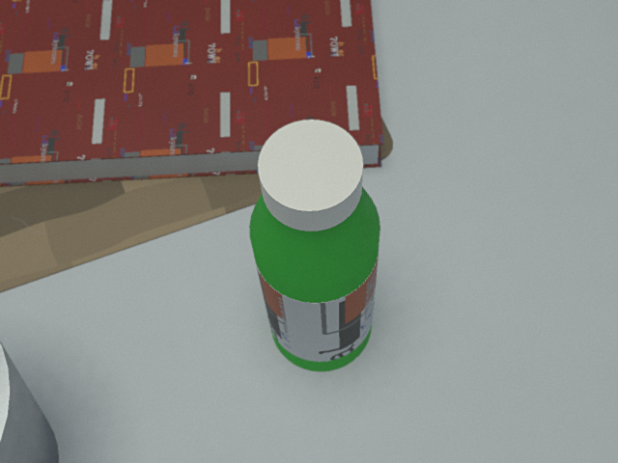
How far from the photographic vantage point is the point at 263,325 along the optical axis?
37.1 cm

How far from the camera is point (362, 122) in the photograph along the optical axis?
387mm

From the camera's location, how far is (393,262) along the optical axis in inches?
15.03

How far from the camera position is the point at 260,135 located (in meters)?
0.39

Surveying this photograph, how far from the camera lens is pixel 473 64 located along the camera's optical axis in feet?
1.40

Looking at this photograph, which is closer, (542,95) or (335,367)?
(335,367)

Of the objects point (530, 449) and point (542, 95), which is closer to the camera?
point (530, 449)

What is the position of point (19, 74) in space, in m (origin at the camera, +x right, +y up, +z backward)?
(-0.134, 0.073, -0.405)

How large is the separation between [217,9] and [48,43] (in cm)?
8.1

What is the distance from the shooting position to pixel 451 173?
40.0 centimetres

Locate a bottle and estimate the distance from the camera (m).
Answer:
(316,245), 0.262 m

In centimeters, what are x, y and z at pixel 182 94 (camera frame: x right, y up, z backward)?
(-5.7, 6.3, -39.7)

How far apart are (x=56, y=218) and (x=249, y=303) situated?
9.8cm

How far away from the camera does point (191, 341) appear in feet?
1.21

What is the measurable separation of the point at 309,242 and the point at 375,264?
40mm

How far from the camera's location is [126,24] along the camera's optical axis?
0.42 meters

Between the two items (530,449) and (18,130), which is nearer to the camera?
(530,449)

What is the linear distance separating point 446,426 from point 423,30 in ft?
0.65
